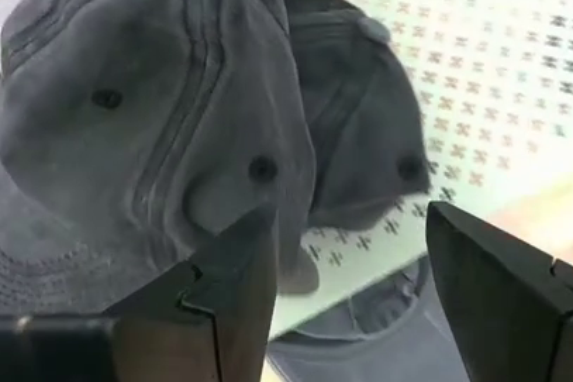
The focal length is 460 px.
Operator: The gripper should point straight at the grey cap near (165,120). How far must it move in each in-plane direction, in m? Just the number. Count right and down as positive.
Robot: (-0.052, -0.014)
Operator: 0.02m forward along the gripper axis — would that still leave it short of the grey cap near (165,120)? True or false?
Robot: True
